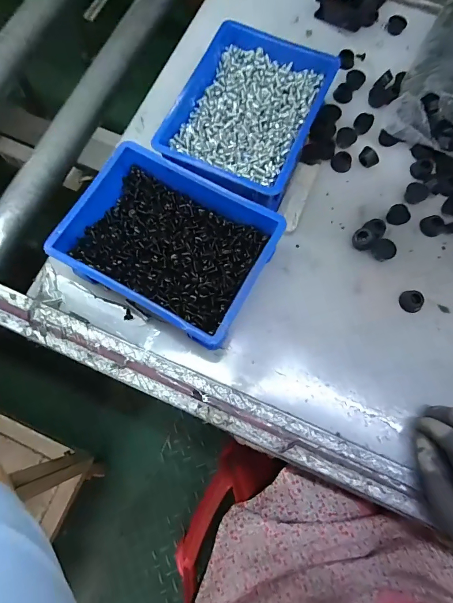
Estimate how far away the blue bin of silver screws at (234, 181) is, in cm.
41.8
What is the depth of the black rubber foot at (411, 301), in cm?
38.8
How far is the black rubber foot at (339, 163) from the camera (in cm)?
43.2
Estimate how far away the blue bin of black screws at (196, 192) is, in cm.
37.7
